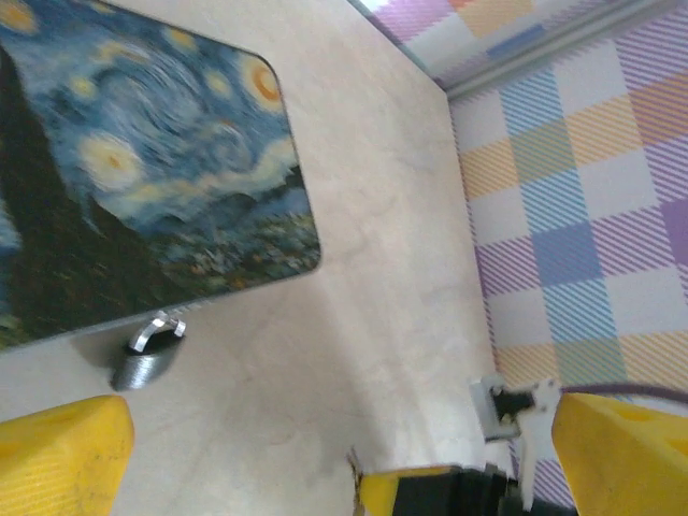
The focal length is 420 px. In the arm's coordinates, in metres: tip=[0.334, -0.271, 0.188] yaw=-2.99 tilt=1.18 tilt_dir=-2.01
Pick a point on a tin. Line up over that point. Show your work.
Tin: at (140, 160)
Going straight down, the gripper lands at: (37, 433)
Gap right in the image ≈ -0.017 m (as if seen from straight overhead; perspective puts the point's pixel right of the landing spot)
Gap up in the image ≈ 0.099 m
Image right, in the arm's axes = (cos(yaw), sin(yaw)) = (cos(-2.99), sin(-2.99)) = (-0.989, -0.151)
Image up, in the arm's axes = (-sin(yaw), cos(yaw)) = (0.151, -0.989)
Move = gap right × image right + gap up × image up = -0.017 × (-0.989, -0.151) + 0.099 × (0.151, -0.989) = (0.032, -0.095) m
Target = tip + move = (0.334, -0.271) + (0.032, -0.095) = (0.366, -0.366) m
Length of the move = √(0.032² + (-0.095)²) = 0.100 m
Lined up before the move (within 0.02 m)? 0.100 ≥ 0.02, so no
